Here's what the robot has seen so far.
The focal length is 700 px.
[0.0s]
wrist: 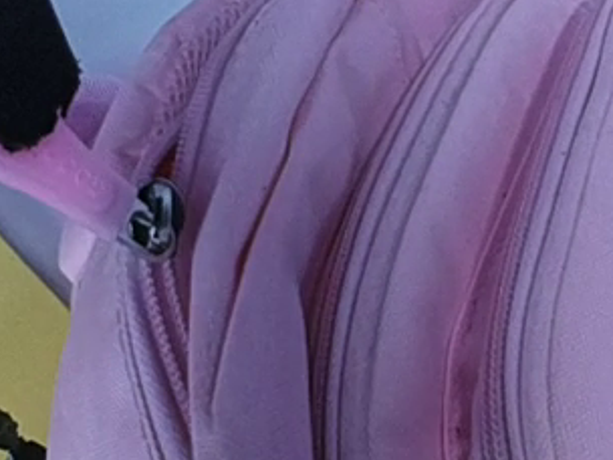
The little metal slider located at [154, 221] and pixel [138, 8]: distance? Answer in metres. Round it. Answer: 0.18 meters
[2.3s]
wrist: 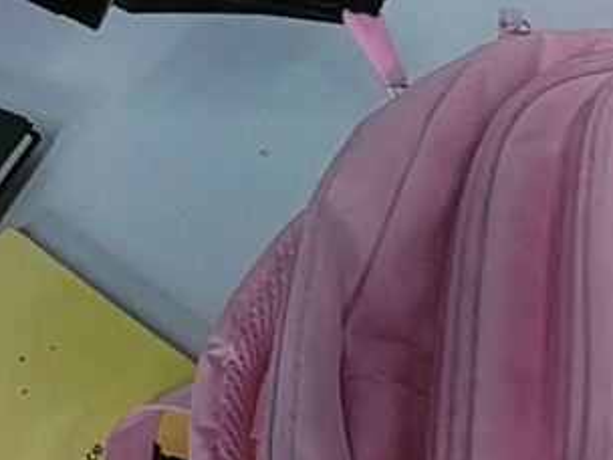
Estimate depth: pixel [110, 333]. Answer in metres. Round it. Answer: 0.27 meters
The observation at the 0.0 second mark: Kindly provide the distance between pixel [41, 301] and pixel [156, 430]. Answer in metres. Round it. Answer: 0.10 meters
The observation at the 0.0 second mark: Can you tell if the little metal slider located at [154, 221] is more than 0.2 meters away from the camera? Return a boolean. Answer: false
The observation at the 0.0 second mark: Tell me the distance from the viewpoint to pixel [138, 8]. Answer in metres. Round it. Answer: 0.26 meters
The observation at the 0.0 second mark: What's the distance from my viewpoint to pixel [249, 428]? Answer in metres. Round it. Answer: 0.10 meters
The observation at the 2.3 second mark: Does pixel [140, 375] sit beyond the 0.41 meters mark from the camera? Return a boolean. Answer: false
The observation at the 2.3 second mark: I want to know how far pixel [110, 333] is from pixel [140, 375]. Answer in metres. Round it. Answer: 0.02 meters
